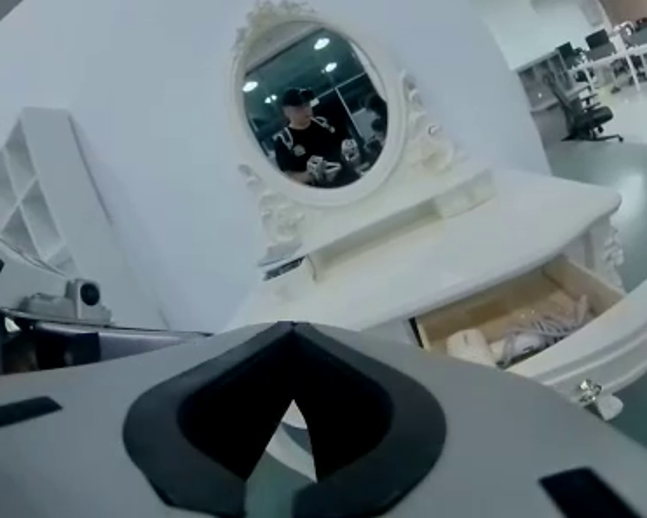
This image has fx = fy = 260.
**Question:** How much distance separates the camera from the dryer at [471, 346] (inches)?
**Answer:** 16.4 inches

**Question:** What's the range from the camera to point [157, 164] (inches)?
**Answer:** 32.9 inches

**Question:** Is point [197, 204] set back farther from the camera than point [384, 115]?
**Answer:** yes

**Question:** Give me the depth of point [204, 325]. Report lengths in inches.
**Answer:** 43.1 inches

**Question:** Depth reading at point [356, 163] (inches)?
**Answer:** 31.0 inches

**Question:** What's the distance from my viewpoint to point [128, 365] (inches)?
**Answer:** 2.8 inches

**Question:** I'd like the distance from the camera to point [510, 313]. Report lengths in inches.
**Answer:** 19.7 inches

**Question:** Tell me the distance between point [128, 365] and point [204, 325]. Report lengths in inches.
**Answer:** 45.1 inches

